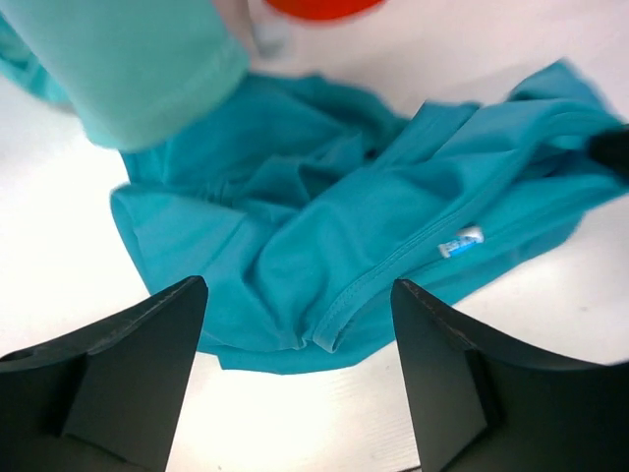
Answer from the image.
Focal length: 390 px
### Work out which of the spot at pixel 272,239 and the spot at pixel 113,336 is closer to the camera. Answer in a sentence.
It looks like the spot at pixel 113,336 is nearer.

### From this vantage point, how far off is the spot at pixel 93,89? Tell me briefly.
About 14.3cm from the camera.

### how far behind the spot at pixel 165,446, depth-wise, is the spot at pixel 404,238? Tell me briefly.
11.4cm farther.

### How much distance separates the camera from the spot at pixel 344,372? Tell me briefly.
31.8cm.

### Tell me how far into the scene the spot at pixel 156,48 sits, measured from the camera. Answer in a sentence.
That's 13.4cm.

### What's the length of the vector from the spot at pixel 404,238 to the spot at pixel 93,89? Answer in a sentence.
I'd say 17.0cm.

